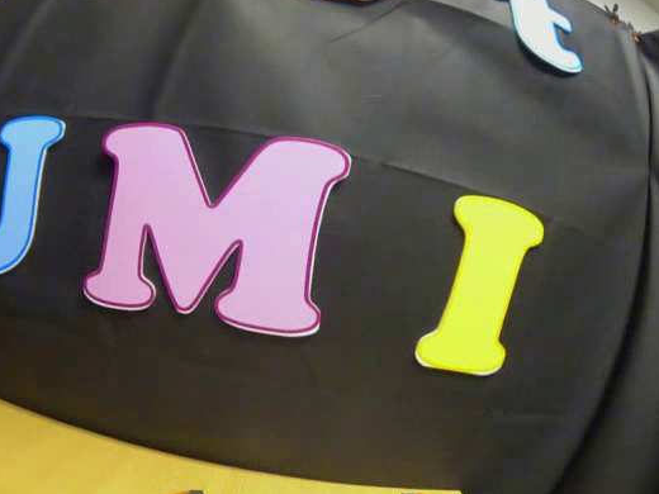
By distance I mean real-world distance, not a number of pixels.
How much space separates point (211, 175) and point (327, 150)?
0.531 ft

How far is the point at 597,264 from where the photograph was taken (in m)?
0.609

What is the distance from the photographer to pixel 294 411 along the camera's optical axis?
0.562m

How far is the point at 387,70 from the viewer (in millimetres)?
568

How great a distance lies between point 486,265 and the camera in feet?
1.886

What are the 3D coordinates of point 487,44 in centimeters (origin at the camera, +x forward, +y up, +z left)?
(59.9, 42.2, -28.0)

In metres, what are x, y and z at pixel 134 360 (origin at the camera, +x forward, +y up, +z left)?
(0.538, -0.186, 0.295)

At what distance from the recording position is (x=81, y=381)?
542 mm

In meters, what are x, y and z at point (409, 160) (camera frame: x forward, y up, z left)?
(0.564, 0.144, -0.115)

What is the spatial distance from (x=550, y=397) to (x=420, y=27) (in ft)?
2.480

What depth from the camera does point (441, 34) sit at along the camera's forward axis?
588 mm

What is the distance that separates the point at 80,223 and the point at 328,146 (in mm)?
375

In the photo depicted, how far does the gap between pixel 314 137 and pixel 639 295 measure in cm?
67.5

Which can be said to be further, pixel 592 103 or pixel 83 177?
pixel 592 103

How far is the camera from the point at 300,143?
54.0 centimetres

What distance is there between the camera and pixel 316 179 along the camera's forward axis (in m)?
0.541

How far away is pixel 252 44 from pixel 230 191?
271 millimetres

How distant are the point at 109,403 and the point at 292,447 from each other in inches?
12.64

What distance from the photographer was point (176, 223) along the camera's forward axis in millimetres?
520

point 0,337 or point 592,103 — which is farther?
point 592,103
